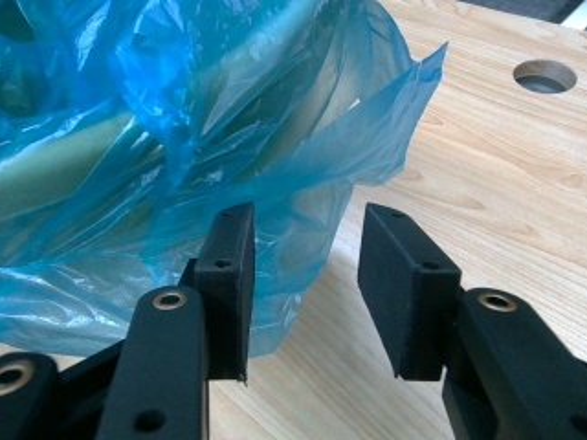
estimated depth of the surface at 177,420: 5 cm
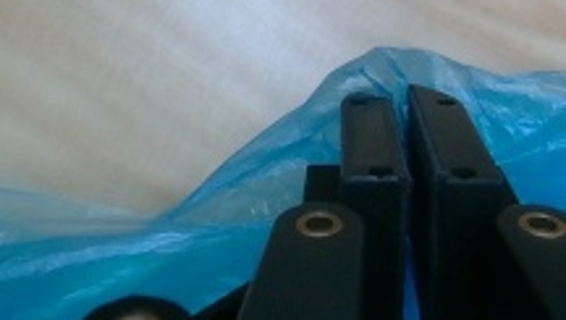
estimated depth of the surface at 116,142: 14 cm
